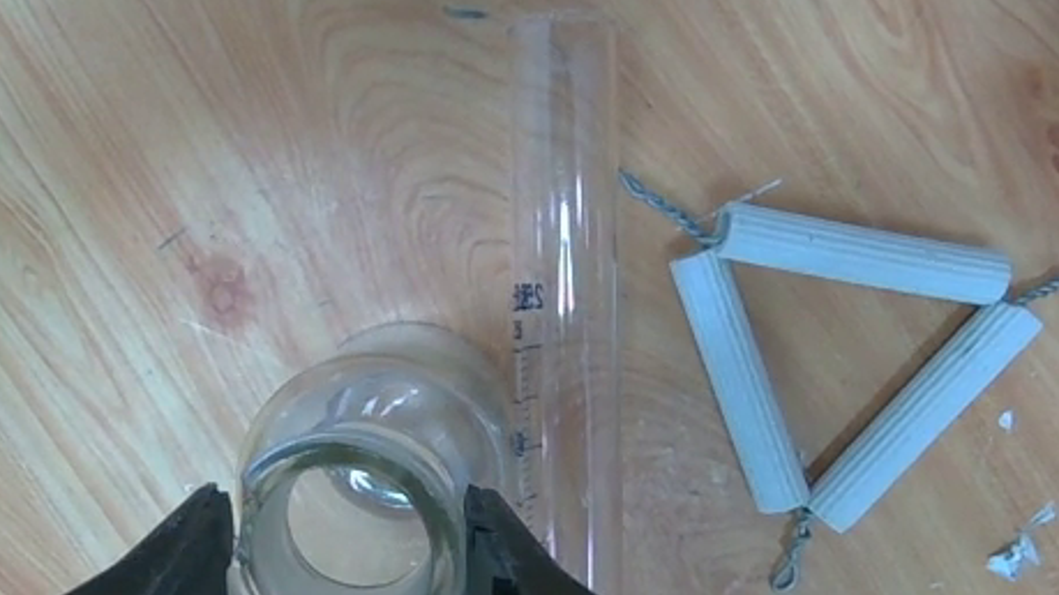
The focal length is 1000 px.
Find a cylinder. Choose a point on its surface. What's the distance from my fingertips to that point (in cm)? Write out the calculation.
Where the fingertips would meet: pixel (350, 512), depth ≈ 14.9 cm
Cylinder: pixel (1000, 328), depth ≈ 18.6 cm
Ahead = object depth − fingertip depth = 18.6 − 14.9 = 3.7 cm
Right of the fingertips ≈ 12.1 cm
Down from the fingertips ≈ -3.0 cm
Total distance = √(ahead² + right² + down²) = √(3.7² + 12.1² + (-3.0)²) = 13.0 cm
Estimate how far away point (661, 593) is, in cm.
21.3
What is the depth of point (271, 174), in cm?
20.6
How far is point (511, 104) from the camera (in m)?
0.198
